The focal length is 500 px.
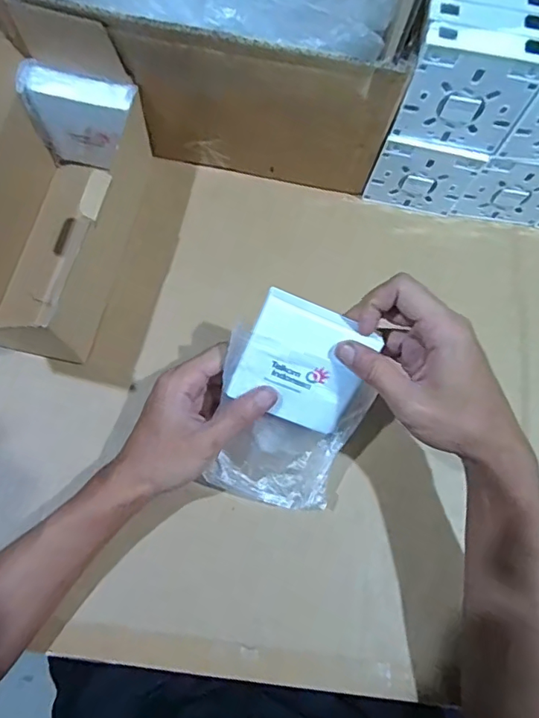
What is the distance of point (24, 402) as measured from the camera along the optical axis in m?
0.431

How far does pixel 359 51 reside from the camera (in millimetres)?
352

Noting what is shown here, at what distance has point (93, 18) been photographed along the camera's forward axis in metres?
0.362

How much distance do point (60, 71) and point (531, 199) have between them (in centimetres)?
42.5

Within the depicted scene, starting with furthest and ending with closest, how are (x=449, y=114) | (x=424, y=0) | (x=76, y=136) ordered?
(x=76, y=136), (x=449, y=114), (x=424, y=0)

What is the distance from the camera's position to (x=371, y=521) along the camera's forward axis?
1.361 feet

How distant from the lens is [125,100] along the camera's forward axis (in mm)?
404

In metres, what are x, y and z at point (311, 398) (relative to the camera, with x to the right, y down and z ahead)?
(0.031, 0.029, 0.367)

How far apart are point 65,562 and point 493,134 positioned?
455 millimetres

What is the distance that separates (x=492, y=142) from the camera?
411mm

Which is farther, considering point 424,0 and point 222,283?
point 222,283

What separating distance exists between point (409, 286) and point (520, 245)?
10.11 inches

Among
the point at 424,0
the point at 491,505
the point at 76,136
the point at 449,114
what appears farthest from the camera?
the point at 76,136

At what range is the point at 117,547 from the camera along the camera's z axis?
389mm

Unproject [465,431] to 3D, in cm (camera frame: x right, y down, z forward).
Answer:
(12.3, 4.5, 31.5)

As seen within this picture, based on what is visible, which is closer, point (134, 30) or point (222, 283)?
point (134, 30)

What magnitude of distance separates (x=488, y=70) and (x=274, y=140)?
0.595ft

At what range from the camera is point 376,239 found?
0.495m

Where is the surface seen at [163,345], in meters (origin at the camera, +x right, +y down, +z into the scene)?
(-0.094, -0.012, 0.446)

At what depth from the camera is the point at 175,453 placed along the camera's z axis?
0.351 m

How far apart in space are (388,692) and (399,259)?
37.6 cm

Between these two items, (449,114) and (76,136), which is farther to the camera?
(76,136)

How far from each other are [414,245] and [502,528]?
28.9cm
